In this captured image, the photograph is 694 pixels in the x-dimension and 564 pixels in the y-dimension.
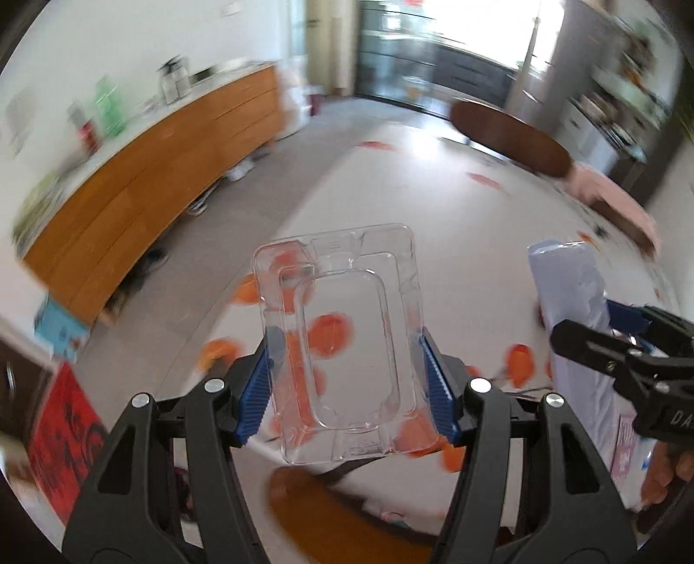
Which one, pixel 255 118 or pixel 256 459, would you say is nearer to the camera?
pixel 256 459

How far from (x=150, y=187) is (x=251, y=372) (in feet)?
4.421

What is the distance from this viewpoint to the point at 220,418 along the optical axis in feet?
0.202

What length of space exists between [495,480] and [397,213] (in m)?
0.437

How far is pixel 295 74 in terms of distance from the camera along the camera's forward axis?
160.6cm

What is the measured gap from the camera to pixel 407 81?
251.3 cm

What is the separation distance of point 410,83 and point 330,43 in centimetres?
104.8

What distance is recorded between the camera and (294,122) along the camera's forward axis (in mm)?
1932

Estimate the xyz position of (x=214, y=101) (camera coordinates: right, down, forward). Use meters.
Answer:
(-0.719, -0.914, 1.073)

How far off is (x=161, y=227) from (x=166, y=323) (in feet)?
1.643

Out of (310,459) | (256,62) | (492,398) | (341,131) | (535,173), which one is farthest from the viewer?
(341,131)

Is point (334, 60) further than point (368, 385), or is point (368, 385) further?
point (334, 60)

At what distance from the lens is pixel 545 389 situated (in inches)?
11.03

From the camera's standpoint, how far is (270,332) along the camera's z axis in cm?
9.6

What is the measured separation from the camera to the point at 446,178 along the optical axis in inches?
20.52

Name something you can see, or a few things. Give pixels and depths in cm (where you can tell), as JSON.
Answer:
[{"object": "clear plastic blister tray", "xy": [343, 343]}, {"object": "long wooden sideboard", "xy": [165, 174], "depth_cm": 101.9}]

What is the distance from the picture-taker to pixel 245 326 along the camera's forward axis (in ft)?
1.053

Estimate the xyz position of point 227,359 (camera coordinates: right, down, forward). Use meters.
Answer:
(-0.152, 0.107, 0.294)
